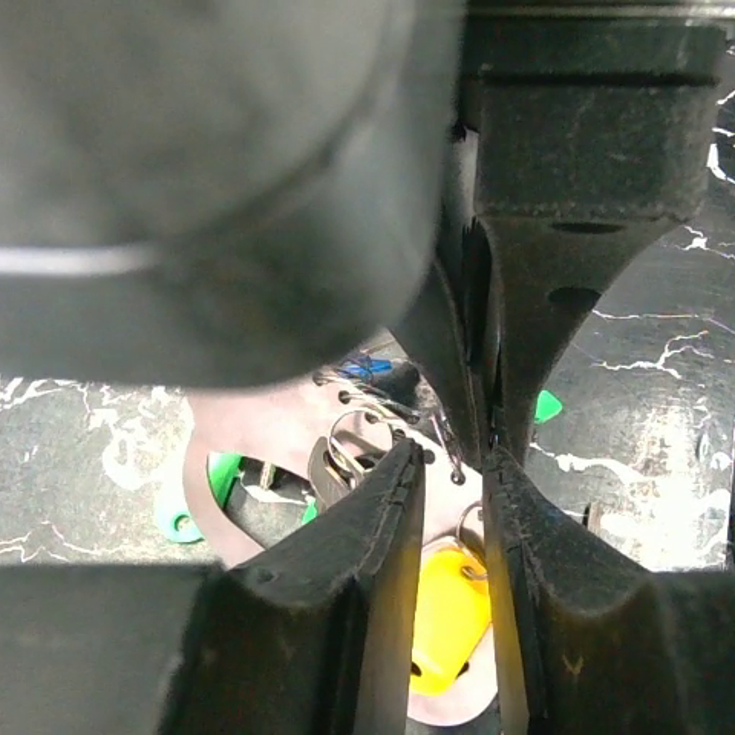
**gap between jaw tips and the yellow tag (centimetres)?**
approx. 5.6 cm

